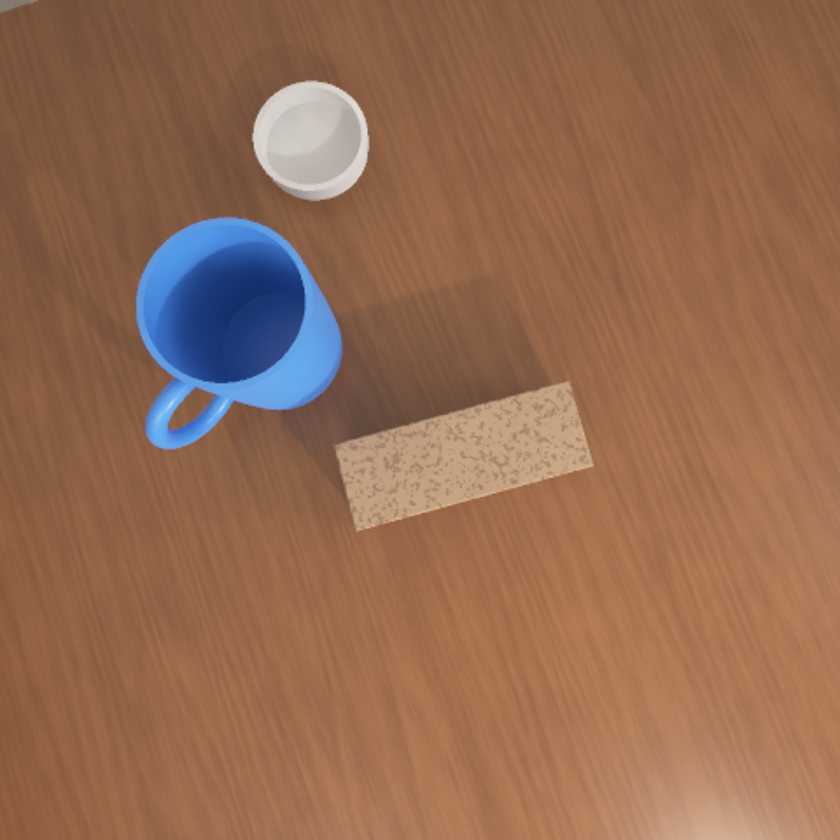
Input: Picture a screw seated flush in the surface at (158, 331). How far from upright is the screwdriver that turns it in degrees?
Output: 90 deg
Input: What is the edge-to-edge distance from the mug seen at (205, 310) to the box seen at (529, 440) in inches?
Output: 1.3 inches
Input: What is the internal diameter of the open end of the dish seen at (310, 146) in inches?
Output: 2.4 inches
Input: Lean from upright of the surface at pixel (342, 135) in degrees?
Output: 90 deg
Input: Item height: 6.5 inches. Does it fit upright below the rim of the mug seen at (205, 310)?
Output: no
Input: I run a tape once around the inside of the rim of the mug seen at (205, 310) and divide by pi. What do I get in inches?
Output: 2.9 inches
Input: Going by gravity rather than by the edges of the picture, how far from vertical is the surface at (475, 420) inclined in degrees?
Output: 90 deg
